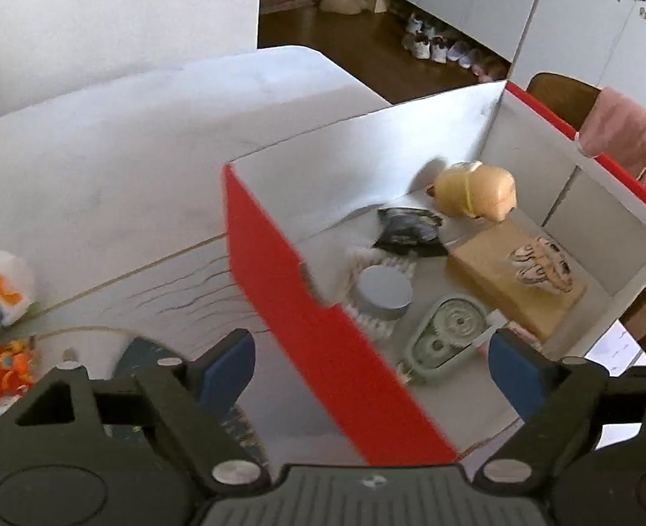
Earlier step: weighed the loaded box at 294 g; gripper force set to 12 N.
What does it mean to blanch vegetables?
Boil briefly, then chill in ice water.
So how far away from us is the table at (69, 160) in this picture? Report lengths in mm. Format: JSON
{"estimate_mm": 410}
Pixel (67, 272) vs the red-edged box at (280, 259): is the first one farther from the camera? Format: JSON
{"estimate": true}
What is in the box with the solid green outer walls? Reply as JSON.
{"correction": "the box's outer walls are red and white, not green", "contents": "several small items, including a small black packet and a tan block"}
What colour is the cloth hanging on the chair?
Pink.
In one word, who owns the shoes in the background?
Unknown
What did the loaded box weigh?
294 g.
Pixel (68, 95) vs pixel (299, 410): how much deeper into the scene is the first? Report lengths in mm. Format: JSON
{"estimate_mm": 177}
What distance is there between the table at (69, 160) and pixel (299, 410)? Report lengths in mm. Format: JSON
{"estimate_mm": 332}
